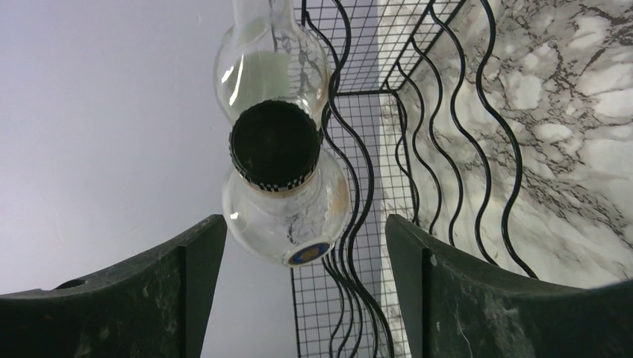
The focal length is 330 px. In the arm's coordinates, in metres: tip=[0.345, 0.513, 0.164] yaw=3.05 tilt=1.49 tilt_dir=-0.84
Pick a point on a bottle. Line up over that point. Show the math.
Bottle: pixel (282, 160)
Spot straight below the gripper: (589, 211)
Error right in the picture ≈ 0.044 m (measured parallel to the ground, though from here the point appears left of the landing spot)
Error up in the picture ≈ 0.031 m
Picture right, in the arm's axes = (cos(yaw), sin(yaw)) = (cos(3.05), sin(3.05)) = (-0.996, 0.091)
Picture up, in the arm's axes = (-sin(yaw), cos(yaw)) = (-0.091, -0.996)
Move = error right × picture right + error up × picture up = 0.044 × (-0.996, 0.091) + 0.031 × (-0.091, -0.996) = (-0.047, -0.027) m
Goal = tip + move = (0.345, 0.513) + (-0.047, -0.027) = (0.298, 0.486) m
Length of the move = √((-0.047)² + (-0.027)²) = 0.054 m
Lined up already (within 0.02 m)? 0.054 ≥ 0.02, so no
